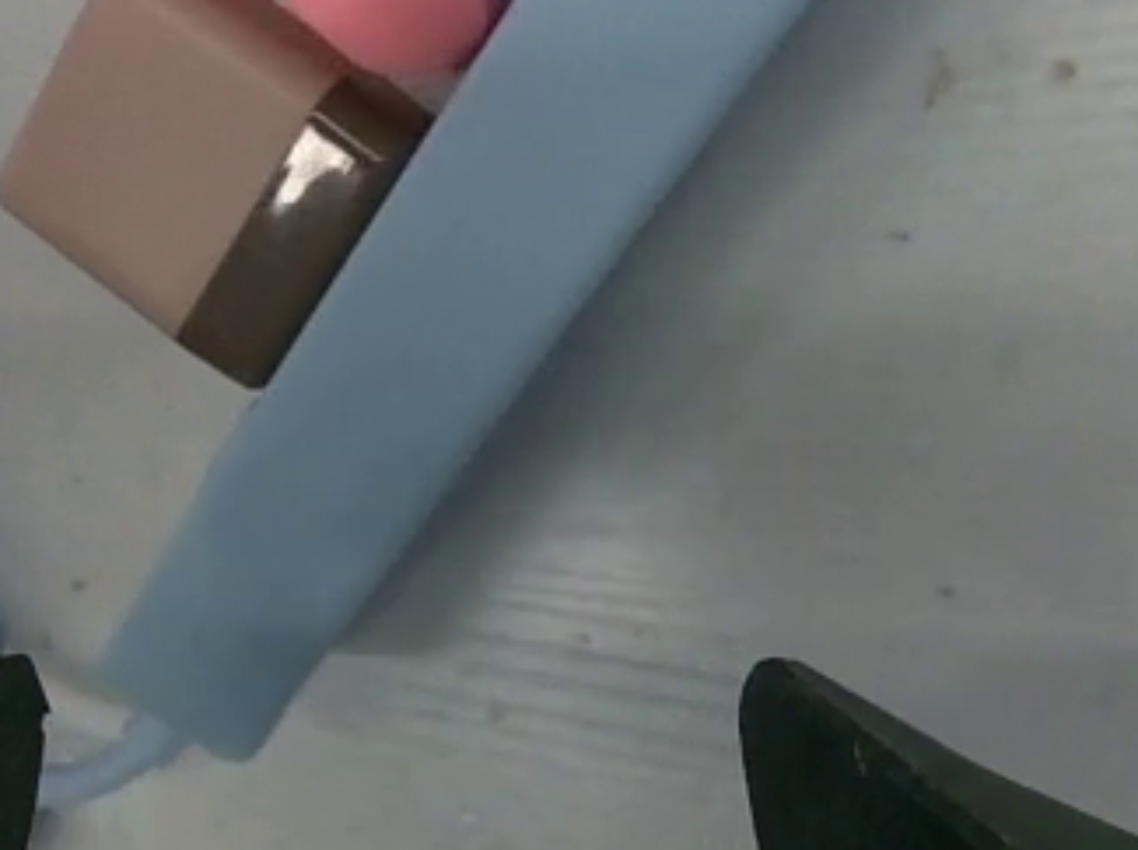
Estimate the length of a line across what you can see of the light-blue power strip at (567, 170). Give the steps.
Actual span ≈ 2.6 cm
Edges: (461, 92), (641, 225)
Span in pixels = sqrt((641 - 461)^2 + (225 - 92)^2) = 224 px
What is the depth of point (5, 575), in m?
0.271
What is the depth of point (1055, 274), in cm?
17.4
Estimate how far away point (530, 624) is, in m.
0.218
